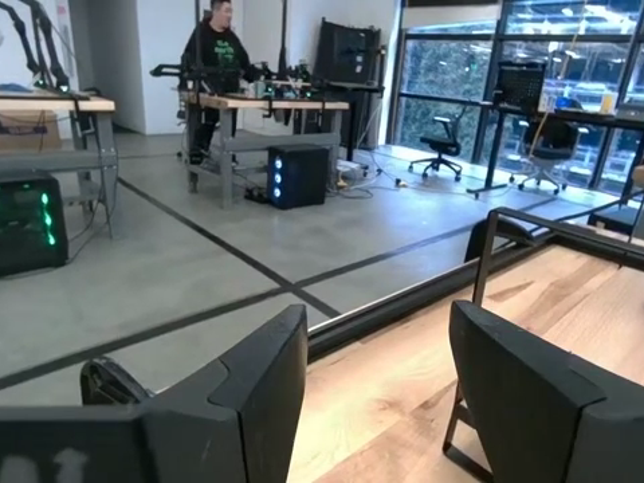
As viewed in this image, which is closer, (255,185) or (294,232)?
(294,232)

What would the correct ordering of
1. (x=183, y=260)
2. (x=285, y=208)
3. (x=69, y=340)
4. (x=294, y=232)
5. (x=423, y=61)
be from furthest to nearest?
(x=423, y=61), (x=285, y=208), (x=294, y=232), (x=183, y=260), (x=69, y=340)

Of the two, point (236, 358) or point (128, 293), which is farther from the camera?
point (128, 293)

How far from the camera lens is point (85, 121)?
7.093ft

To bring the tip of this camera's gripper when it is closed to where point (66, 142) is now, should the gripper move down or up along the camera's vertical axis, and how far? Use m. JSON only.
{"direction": "up", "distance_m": 0.535}

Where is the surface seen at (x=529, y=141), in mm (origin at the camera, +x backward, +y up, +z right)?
(-3587, 840, 1745)

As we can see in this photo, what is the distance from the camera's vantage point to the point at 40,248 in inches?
78.55

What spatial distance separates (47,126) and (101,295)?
106.6cm

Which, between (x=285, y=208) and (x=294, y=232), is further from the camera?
(x=285, y=208)

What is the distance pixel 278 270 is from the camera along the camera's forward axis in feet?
7.092

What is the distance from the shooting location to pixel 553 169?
3.769 metres

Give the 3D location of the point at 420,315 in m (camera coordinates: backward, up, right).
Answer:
(-0.463, -0.080, 0.106)

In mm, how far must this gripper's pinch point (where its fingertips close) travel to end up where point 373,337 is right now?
322

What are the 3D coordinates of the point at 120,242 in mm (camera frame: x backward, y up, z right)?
(-2369, -4, -1084)

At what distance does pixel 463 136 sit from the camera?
423.5 cm

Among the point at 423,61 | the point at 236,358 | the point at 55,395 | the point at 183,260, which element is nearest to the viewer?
the point at 236,358

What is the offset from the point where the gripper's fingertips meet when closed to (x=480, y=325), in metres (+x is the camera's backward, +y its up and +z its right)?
(0.022, 0.003, 0.018)

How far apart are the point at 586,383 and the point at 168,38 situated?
17.283 ft

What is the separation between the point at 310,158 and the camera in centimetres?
303.1

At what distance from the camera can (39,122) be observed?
88.56 inches

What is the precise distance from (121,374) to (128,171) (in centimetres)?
376.9

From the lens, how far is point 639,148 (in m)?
3.044

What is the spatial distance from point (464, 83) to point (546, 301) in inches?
164.22

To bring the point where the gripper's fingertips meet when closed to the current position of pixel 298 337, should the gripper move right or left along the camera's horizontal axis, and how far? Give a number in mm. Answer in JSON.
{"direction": "left", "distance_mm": 19}

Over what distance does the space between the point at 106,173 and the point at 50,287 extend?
0.644m

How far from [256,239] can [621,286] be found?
2130 mm

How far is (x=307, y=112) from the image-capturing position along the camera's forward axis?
329.4cm
